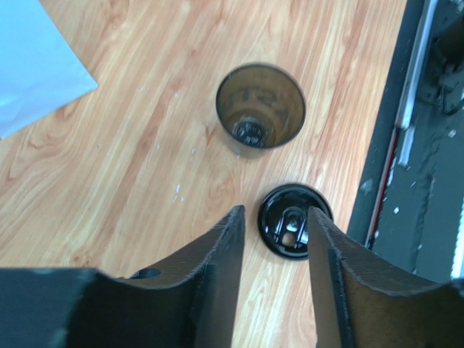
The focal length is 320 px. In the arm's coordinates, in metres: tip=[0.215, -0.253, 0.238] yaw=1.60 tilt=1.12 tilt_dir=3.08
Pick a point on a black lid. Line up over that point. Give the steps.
Black lid: pixel (282, 211)
Going straight down, the gripper lands at: (240, 238)
Gap right in the picture ≈ 0.047 m
Gap up in the picture ≈ 0.031 m
Picture right, in the arm's axes = (cos(yaw), sin(yaw)) = (cos(1.60), sin(1.60)) = (-0.029, 1.000)
Picture up, in the arm's axes = (-sin(yaw), cos(yaw)) = (-1.000, -0.029)
Move = gap right × picture right + gap up × picture up = 0.047 × (-0.029, 1.000) + 0.031 × (-1.000, -0.029) = (-0.032, 0.046) m
Target = tip + move = (0.215, -0.253) + (-0.032, 0.046) = (0.183, -0.207) m
Length of the move = √((-0.032)² + 0.046²) = 0.056 m
Lined up to begin with (within 0.02 m)? 0.056 ≥ 0.02, so no
